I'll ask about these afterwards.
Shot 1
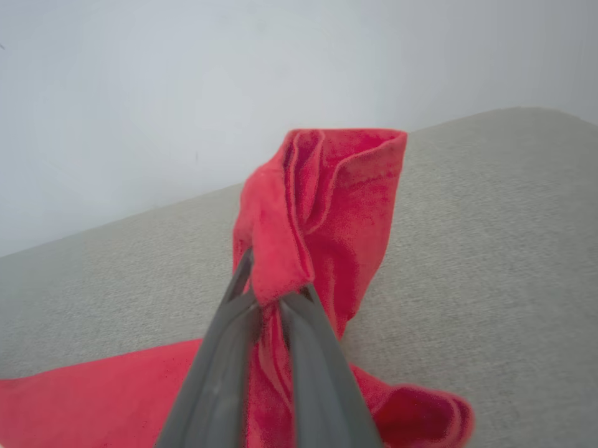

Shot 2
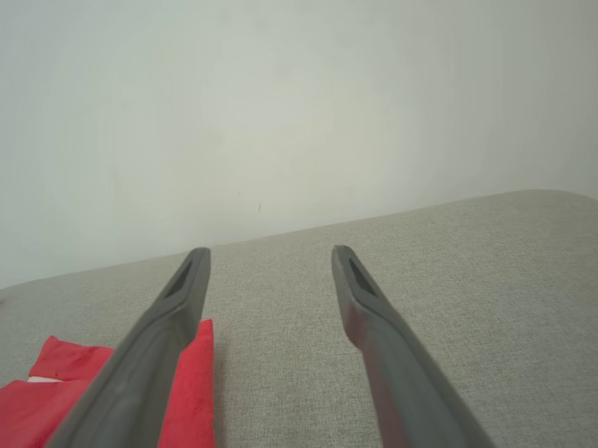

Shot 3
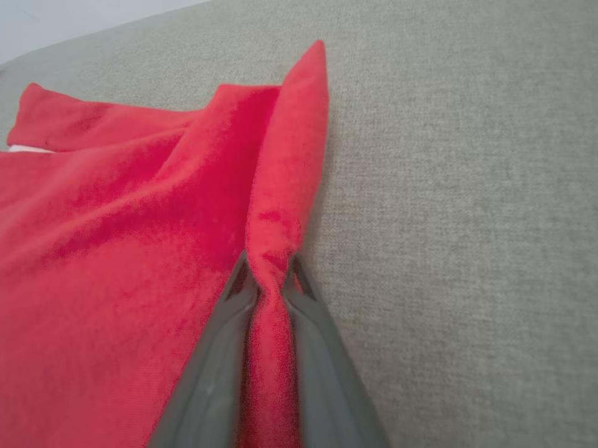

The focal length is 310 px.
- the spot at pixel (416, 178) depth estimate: 11.5 cm.
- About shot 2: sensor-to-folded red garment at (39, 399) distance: 21.9 cm.
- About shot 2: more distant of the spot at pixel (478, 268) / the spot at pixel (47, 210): The spot at pixel (47, 210).
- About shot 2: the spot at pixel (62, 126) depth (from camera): 57.5 cm.
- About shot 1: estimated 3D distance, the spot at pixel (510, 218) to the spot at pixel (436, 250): 6.0 cm.
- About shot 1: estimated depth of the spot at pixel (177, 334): 21.0 cm.
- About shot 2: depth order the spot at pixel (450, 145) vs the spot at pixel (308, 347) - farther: The spot at pixel (450, 145).
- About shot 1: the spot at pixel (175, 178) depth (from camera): 53.6 cm.
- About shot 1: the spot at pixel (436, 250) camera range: 21.5 cm.
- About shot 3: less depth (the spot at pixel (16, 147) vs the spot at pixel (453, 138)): The spot at pixel (453, 138).
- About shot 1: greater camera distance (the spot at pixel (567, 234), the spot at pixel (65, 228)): The spot at pixel (65, 228).
